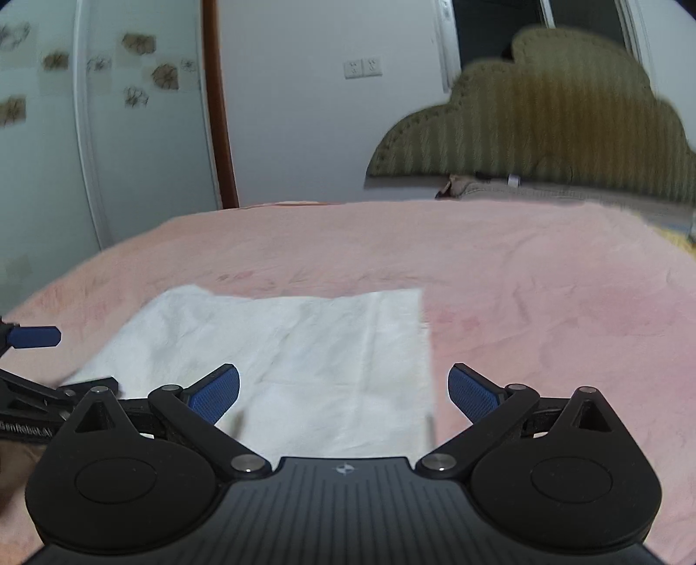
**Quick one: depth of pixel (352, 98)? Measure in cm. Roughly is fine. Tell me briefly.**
I'd say 135 cm.

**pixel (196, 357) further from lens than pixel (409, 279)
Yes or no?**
No

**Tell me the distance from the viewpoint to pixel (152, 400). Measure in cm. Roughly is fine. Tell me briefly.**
Somewhere near 8 cm.

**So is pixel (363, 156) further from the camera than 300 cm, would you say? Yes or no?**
No

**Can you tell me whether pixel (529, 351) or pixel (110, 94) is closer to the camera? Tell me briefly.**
I'd say pixel (529, 351).

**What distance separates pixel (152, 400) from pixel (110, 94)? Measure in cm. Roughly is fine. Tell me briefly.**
About 143 cm, straight-line.

